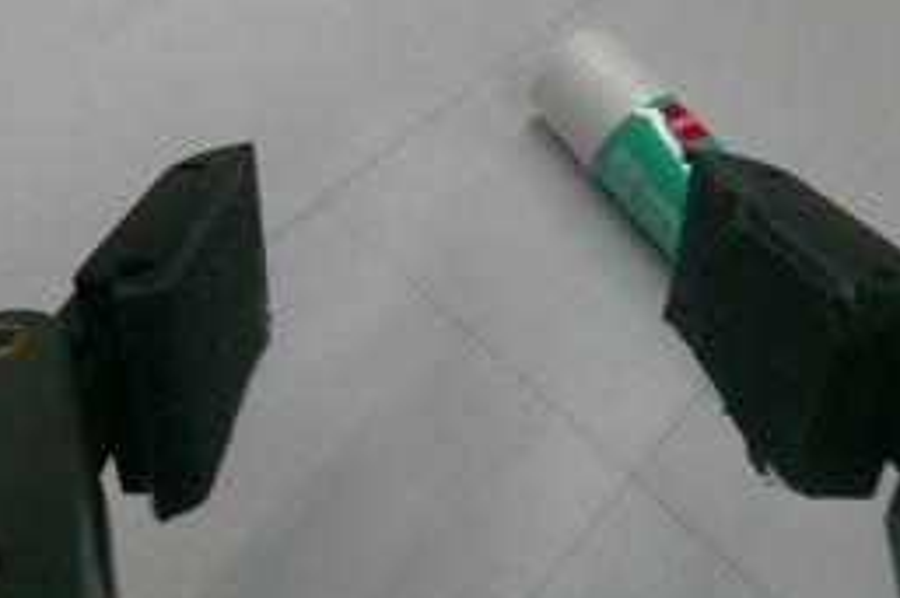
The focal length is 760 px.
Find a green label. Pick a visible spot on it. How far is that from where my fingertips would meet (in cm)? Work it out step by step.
Where the fingertips would meet: at (453, 243), depth ≈ 10.8 cm
Green label: at (639, 166), depth ≈ 16.7 cm
Forward = object depth − fingertip depth = 16.7 − 10.8 = 5.9 cm
Right of the fingertips ≈ 4.3 cm
Down from the fingertips ≈ -2.0 cm
Distance = √(forward² + right² + down²) = √(5.9² + 4.3² + (-2.0)²) = 7.6 cm
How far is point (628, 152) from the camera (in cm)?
16.8
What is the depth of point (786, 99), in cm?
20.7
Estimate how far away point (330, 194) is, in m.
0.182
